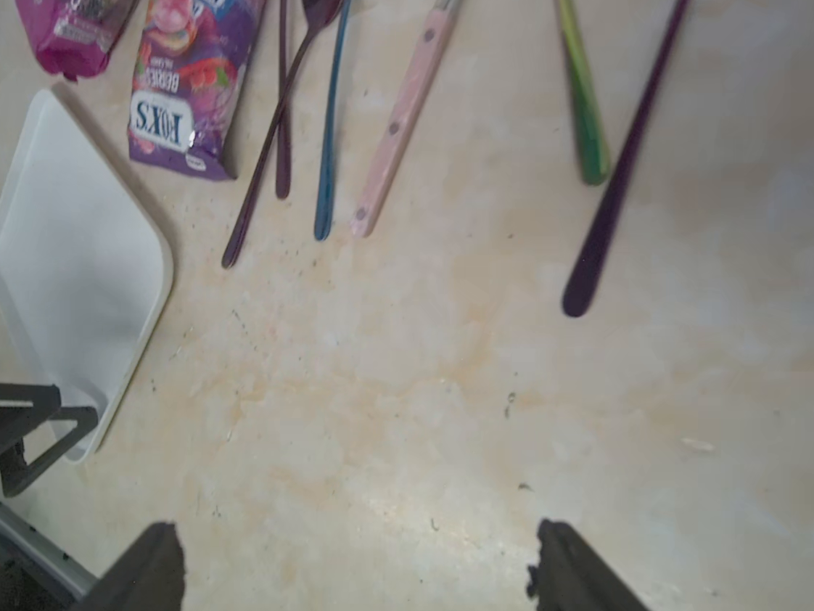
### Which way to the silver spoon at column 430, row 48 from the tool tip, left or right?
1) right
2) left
1

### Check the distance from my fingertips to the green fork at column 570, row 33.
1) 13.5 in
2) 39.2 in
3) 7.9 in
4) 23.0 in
3

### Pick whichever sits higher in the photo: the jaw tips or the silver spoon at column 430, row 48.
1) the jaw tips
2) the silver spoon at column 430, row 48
2

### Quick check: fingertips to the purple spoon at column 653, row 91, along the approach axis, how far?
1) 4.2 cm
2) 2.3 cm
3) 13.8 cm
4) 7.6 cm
3

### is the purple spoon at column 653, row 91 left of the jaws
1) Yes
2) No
2

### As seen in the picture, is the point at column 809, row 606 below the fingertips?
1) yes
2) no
1

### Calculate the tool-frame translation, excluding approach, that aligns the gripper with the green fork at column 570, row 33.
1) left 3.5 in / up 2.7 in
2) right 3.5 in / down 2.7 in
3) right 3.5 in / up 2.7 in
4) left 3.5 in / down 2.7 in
3

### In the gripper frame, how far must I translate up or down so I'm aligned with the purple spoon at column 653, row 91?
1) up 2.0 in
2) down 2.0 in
1

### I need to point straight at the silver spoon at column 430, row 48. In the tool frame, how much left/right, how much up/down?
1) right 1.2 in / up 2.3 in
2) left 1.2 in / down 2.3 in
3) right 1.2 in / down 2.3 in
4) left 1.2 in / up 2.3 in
1

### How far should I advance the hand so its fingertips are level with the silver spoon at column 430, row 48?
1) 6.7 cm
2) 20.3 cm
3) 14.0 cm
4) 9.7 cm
2

